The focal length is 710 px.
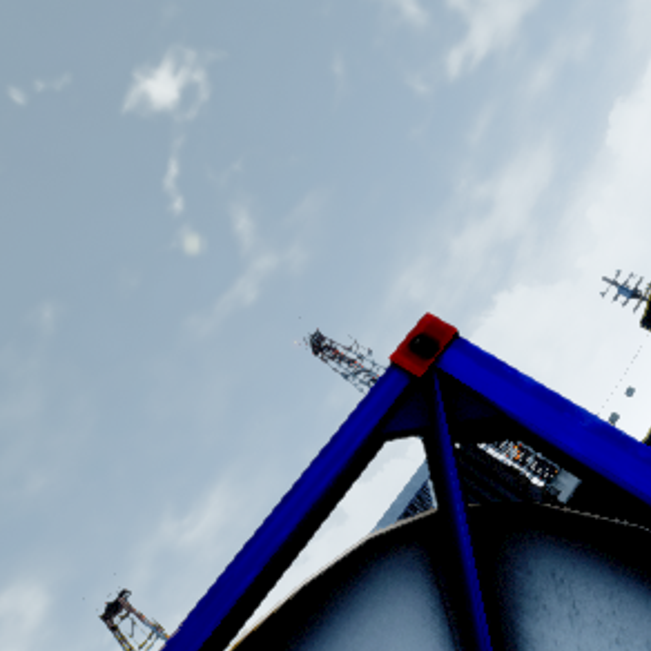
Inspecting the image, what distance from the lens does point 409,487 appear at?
3194 mm

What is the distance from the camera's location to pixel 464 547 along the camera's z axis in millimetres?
2075

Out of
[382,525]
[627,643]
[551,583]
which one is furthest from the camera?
[382,525]

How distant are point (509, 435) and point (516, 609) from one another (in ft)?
1.92

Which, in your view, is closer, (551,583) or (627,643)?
(627,643)

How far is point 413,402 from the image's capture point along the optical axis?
2368 millimetres

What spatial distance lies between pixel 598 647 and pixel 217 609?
3.53 ft

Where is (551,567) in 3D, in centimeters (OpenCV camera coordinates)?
(69, 73, 217)

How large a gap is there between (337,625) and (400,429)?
2.04 ft

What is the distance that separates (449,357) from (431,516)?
528 mm

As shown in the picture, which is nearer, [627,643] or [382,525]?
[627,643]

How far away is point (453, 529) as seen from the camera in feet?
7.00

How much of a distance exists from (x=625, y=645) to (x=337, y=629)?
818 millimetres

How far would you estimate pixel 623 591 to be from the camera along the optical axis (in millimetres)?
2092

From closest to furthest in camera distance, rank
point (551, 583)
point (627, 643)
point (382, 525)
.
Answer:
1. point (627, 643)
2. point (551, 583)
3. point (382, 525)

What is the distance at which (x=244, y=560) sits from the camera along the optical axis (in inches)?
85.5

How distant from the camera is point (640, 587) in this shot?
2.10m

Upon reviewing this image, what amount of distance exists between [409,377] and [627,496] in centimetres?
74

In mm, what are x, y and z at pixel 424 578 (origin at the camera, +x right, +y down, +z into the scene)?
(310, 778, 2225)

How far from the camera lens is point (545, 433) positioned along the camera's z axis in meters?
2.18

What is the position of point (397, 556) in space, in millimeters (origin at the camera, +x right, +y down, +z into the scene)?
(236, 735, 2303)

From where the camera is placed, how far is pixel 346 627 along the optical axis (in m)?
2.20
